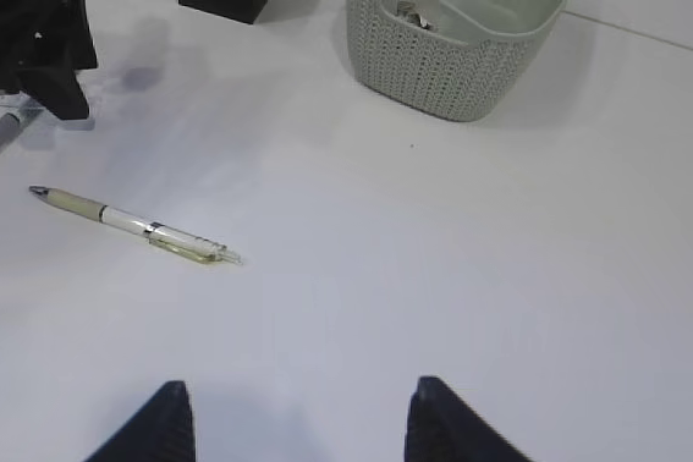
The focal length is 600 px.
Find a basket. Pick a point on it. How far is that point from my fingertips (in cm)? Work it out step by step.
Where the fingertips would meet: at (298, 395), depth ≈ 12.1 cm
Basket: at (452, 72), depth ≈ 43.8 cm
Forward = object depth - fingertip depth = 43.8 - 12.1 = 31.7 cm
Right of the fingertips ≈ 10.9 cm
Down from the fingertips ≈ -16.9 cm
Total distance = sqrt(forward^2 + right^2 + down^2) = sqrt(31.7^2 + 10.9^2 + (-16.9)^2) = 37.5 cm
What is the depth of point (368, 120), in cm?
47.8
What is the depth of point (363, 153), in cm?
45.7
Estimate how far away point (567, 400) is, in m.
0.358
